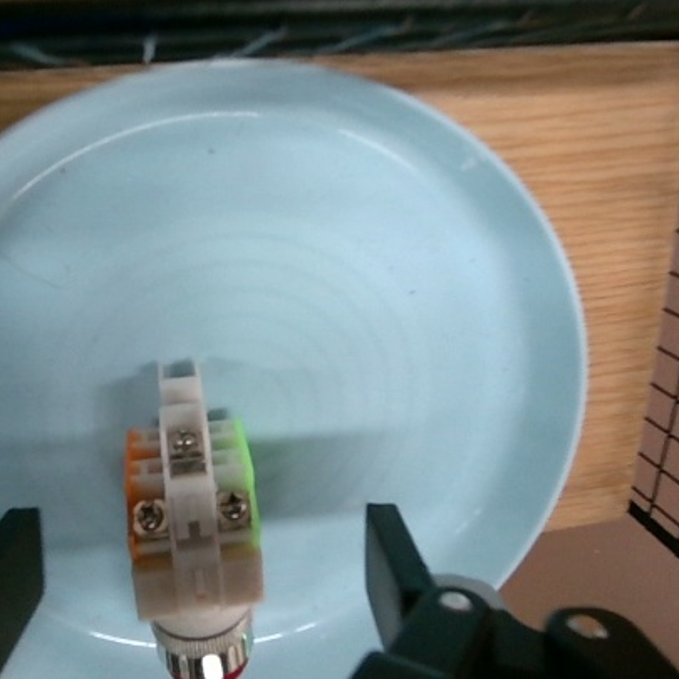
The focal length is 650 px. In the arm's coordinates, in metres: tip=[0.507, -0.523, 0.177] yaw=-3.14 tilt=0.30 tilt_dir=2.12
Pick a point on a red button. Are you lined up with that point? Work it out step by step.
Red button: pixel (188, 498)
Spot straight below the gripper: (206, 529)
Offset right in the picture: about -0.005 m
Offset up in the picture: about 0.021 m
Picture right, in the arm's axes = (cos(yaw), sin(yaw)) = (cos(-3.14), sin(-3.14)) = (-1.000, -0.002)
Picture up, in the arm's axes = (-sin(yaw), cos(yaw)) = (0.002, -1.000)
Move = offset right * picture right + offset up * picture up = -0.005 * (-1.000, -0.002) + 0.021 * (0.002, -1.000) = (0.005, -0.021) m
Target = tip + move = (0.507, -0.523) + (0.005, -0.021) = (0.512, -0.544) m
Length of the move = sqrt(0.005^2 + (-0.021)^2) = 0.022 m
Lined up (within 0.02 m)? 0.022 >= 0.02, so no
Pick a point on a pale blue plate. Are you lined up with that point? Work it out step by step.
Pale blue plate: pixel (208, 245)
Spot straight below the gripper: (206, 529)
Offset right in the picture: about 0.006 m
Offset up in the picture: about 0.067 m
Picture right, in the arm's axes = (cos(yaw), sin(yaw)) = (cos(-3.14), sin(-3.14)) = (-1.000, -0.002)
Picture up, in the arm's axes = (-sin(yaw), cos(yaw)) = (0.002, -1.000)
Move = offset right * picture right + offset up * picture up = 0.006 * (-1.000, -0.002) + 0.067 * (0.002, -1.000) = (-0.006, -0.067) m
Target = tip + move = (0.507, -0.523) + (-0.006, -0.067) = (0.501, -0.590) m
Length of the move = sqrt((-0.006)^2 + (-0.067)^2) = 0.067 m
Lined up (within 0.02 m)? 0.067 >= 0.02, so no
